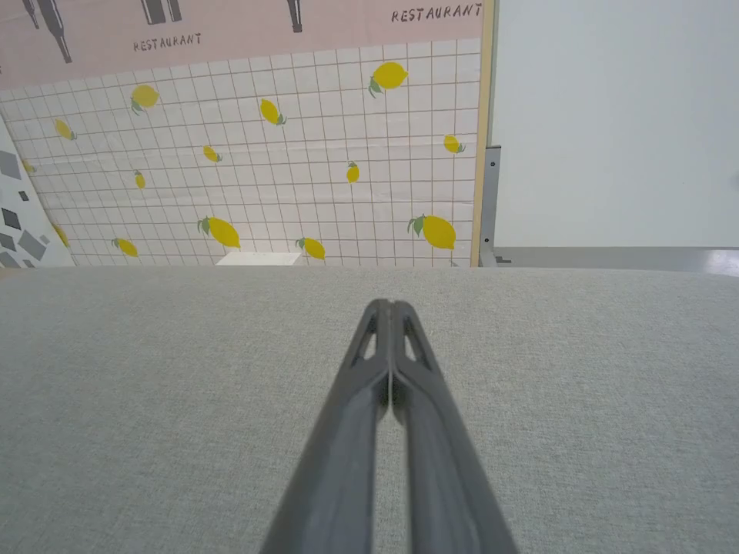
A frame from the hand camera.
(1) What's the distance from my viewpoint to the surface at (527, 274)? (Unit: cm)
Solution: 42.3cm.
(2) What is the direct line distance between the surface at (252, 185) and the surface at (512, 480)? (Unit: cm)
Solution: 91.7cm.
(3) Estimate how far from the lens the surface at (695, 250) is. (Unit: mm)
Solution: 999mm.
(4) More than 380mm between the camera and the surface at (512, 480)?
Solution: No.
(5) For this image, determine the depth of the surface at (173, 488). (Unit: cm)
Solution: 22.7cm.
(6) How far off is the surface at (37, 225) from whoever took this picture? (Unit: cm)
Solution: 116.4cm.
